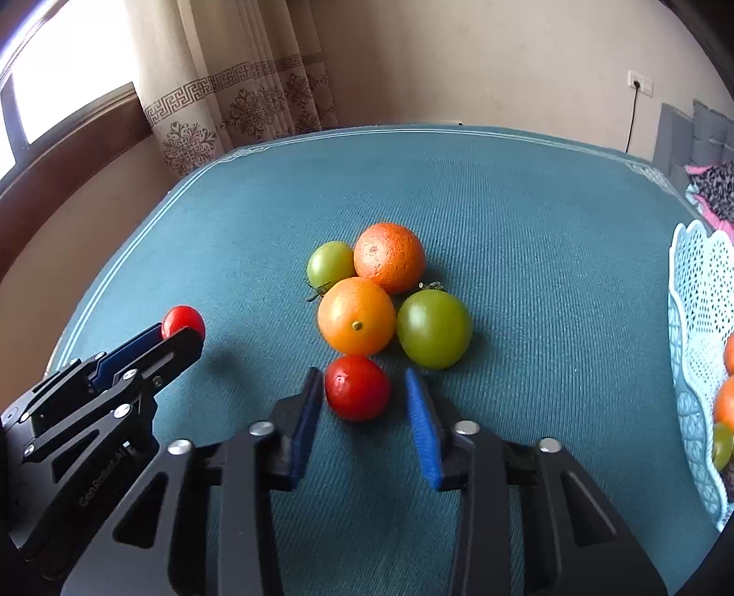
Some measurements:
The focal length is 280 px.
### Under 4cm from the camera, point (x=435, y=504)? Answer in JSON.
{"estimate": false}

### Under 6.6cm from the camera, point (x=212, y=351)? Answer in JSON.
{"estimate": false}

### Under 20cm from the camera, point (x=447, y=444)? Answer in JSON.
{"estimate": true}

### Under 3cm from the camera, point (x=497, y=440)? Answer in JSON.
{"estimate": false}

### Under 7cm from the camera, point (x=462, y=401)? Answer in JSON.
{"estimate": false}

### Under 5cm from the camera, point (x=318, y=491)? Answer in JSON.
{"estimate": false}

